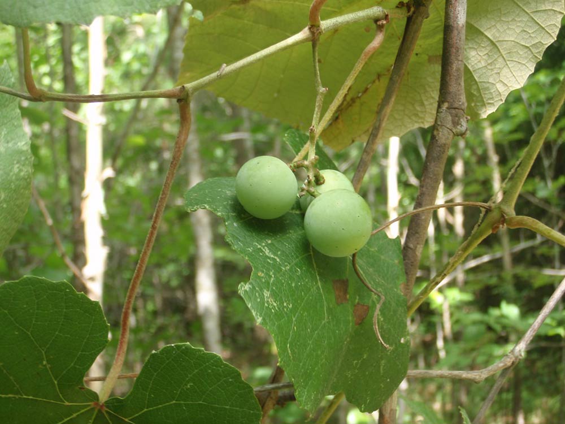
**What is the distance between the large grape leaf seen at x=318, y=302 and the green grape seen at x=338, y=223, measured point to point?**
2.3 cm

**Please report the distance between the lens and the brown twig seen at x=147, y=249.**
19.8 cm

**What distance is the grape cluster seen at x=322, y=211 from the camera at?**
20.0 cm

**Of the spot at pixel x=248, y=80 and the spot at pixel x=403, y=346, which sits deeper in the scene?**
the spot at pixel x=248, y=80

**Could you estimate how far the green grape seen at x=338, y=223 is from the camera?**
19.7 cm

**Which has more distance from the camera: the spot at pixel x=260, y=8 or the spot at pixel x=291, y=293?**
the spot at pixel x=260, y=8

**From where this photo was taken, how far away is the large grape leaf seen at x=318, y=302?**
20.6 cm

